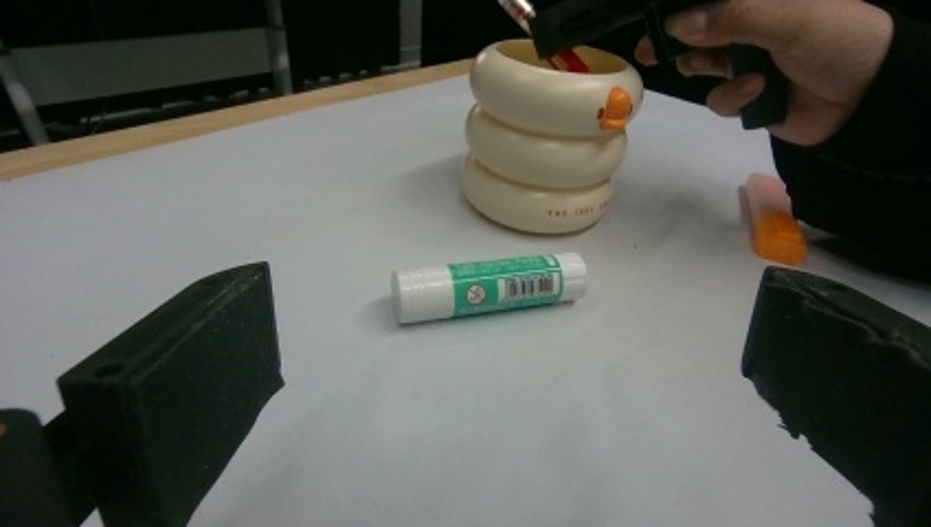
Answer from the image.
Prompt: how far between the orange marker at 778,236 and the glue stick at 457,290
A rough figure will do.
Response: around 22 centimeters

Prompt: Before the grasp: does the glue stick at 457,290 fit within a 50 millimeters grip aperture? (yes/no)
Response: yes

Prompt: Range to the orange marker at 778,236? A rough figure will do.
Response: around 30 centimeters

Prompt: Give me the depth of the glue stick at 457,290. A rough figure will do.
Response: around 22 centimeters

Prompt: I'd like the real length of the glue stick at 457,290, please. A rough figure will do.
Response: around 10 centimeters

